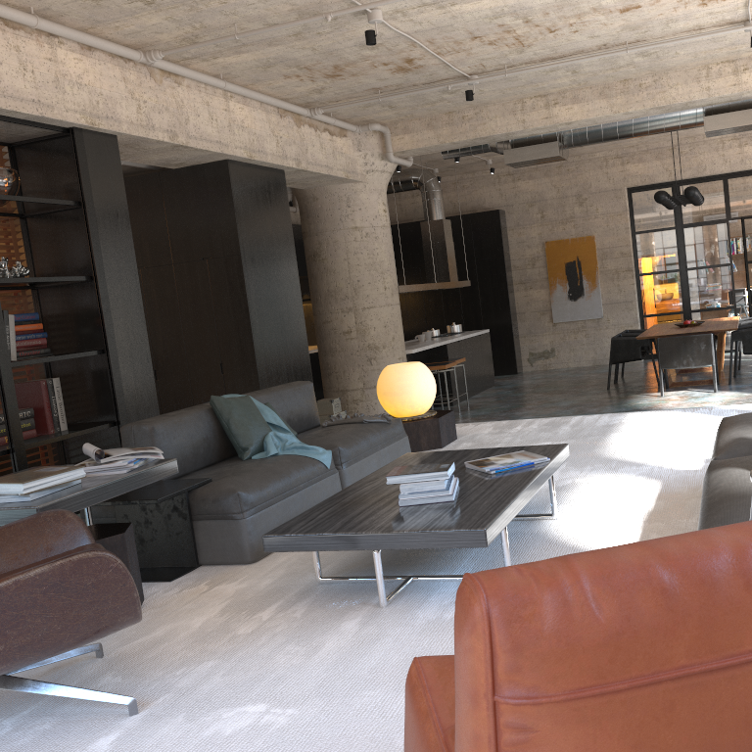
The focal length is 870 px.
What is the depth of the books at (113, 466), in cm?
375.1
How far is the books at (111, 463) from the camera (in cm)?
374.3
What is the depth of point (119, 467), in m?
3.75
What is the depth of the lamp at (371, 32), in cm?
618.8
